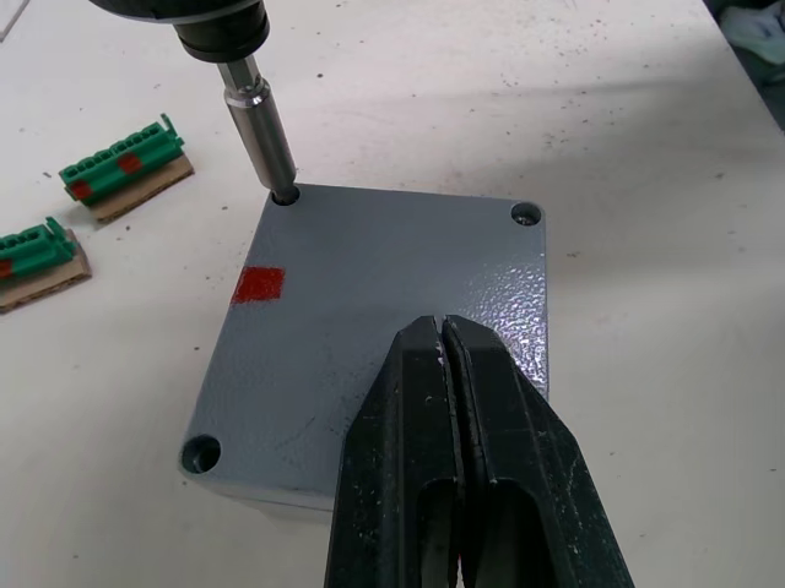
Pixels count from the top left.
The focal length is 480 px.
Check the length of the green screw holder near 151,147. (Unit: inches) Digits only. 1.9
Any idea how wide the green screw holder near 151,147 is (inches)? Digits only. 0.6
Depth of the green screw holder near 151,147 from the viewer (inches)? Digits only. 7.7
